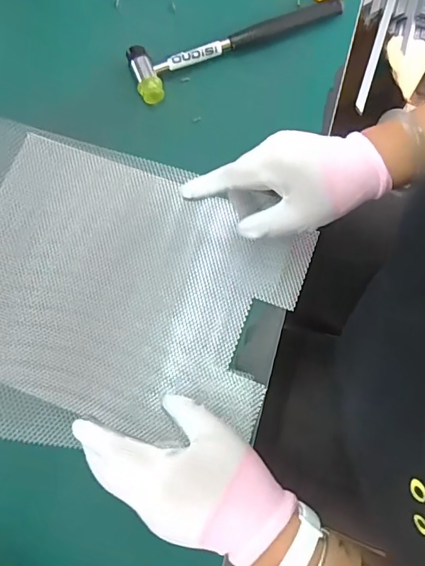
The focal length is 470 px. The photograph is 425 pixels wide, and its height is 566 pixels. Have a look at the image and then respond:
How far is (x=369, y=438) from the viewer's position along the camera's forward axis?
28.9 cm

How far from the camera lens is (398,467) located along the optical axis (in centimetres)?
26.3

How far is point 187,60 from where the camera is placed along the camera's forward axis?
1.638ft

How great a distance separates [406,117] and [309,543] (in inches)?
13.18

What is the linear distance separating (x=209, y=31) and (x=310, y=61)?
126 millimetres

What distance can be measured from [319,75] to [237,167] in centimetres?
25.0

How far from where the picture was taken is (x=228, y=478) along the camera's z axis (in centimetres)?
34.1

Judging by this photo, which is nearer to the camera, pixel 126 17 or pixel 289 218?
pixel 289 218

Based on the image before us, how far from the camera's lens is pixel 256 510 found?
33.8cm

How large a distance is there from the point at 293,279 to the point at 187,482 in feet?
0.706

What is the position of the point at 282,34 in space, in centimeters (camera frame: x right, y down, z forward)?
(7.8, -27.8, 50.7)

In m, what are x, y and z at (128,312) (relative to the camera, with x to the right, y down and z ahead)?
(-0.080, 0.028, 0.458)

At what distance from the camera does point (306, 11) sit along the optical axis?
20.04 inches

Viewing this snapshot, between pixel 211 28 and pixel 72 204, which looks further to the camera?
pixel 211 28

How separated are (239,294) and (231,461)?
168mm

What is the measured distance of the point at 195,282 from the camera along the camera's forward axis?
1.535 feet

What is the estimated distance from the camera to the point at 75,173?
0.434m

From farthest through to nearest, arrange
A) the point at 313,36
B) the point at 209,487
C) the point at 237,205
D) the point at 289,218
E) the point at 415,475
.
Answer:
the point at 313,36
the point at 237,205
the point at 289,218
the point at 209,487
the point at 415,475

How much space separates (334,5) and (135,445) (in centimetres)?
49.2

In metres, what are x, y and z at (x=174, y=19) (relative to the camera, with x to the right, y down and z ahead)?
(-0.045, -0.310, 0.539)

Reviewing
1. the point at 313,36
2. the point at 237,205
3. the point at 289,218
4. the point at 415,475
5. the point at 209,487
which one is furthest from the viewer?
the point at 313,36

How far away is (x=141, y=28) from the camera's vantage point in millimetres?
547

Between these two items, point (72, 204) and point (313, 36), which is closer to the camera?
point (72, 204)
